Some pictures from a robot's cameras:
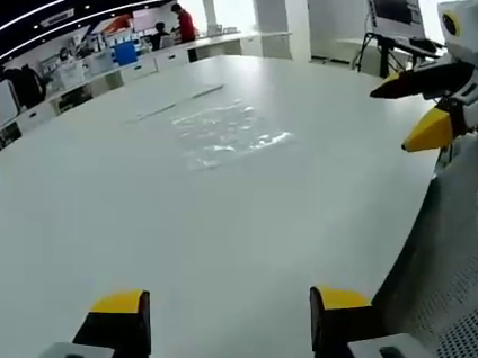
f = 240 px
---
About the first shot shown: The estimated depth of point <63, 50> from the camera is 4.0 metres.
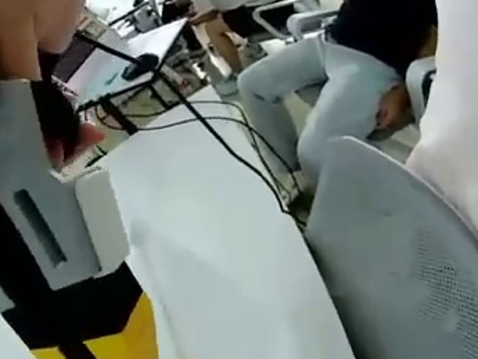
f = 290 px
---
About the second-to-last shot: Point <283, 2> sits 3.3 metres from the camera.
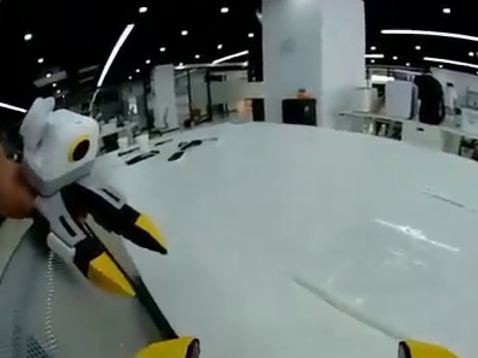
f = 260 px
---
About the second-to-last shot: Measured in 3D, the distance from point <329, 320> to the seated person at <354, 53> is 0.7 metres.
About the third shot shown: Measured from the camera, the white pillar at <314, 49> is 2.6 metres away.
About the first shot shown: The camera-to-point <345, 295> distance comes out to 0.1 metres.
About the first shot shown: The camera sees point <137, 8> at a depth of 5.0 metres.
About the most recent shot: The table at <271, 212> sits 0.5 metres from the camera.
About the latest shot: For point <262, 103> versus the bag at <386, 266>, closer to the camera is the bag at <386, 266>.
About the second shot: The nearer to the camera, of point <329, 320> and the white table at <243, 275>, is point <329, 320>.
